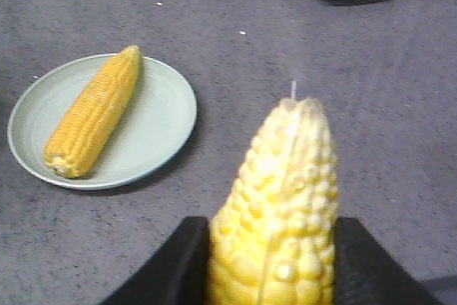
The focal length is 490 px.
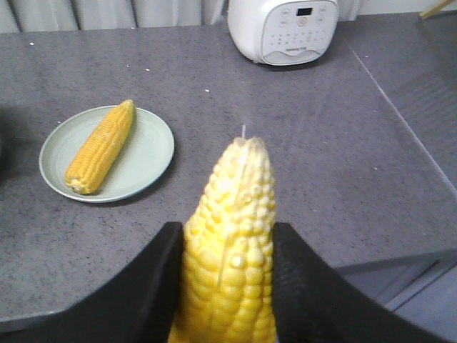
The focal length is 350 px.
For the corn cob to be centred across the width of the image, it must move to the right.
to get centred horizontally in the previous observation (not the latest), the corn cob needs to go right.
